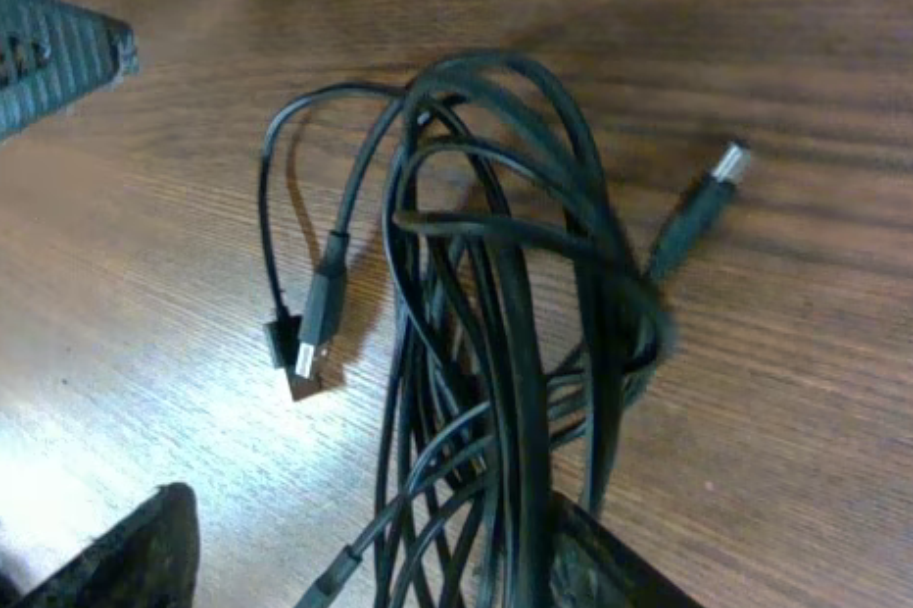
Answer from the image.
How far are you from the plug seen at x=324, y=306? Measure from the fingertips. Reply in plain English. The separation between the fingertips and the plug seen at x=324, y=306 measures 114 mm.
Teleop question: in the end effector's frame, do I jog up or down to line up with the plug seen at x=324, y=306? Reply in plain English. In the gripper's own frame, the vertical direction toward the plug seen at x=324, y=306 is down.
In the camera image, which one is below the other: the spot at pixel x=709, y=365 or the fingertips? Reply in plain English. The fingertips appear below the spot at pixel x=709, y=365 in the camera image.
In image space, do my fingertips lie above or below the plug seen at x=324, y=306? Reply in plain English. In the frame, the fingertips are below the plug seen at x=324, y=306.
